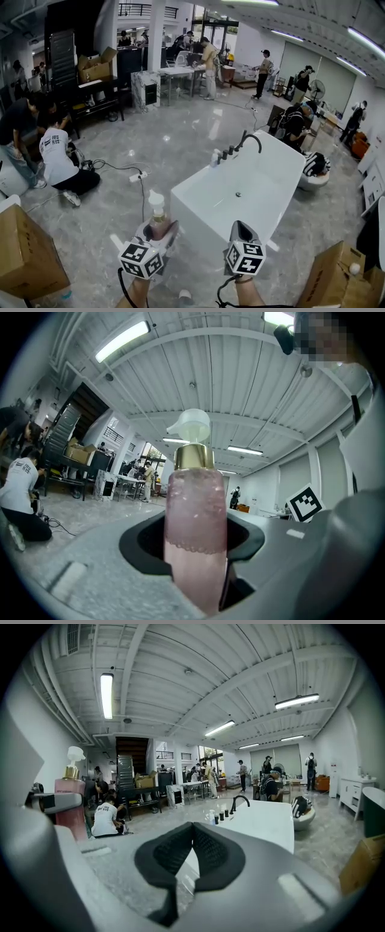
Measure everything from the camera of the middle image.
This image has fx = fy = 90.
nearer item, pixel (262, 458) vs pixel (245, 473) = Pixel (262, 458).
range to pixel (138, 454) = 692cm.
viewer distance to pixel (174, 439) = 330cm.
distant one of pixel (242, 416), pixel (252, 399) = Pixel (242, 416).
pixel (116, 456) depth estimate = 272cm.
